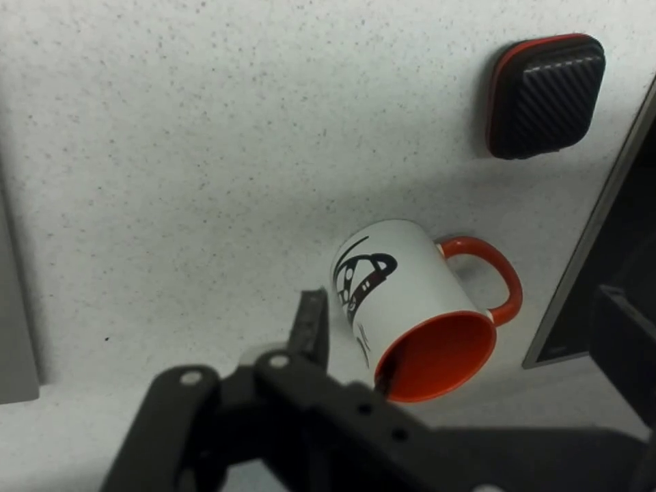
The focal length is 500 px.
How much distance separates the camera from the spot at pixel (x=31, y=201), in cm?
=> 27.8
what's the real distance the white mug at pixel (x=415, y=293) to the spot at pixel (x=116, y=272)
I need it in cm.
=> 18.4
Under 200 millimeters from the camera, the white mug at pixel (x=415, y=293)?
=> No.
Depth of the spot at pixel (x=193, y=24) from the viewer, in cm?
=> 24.6
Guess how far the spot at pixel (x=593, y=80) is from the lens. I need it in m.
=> 0.297
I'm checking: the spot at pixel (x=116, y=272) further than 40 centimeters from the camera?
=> No.
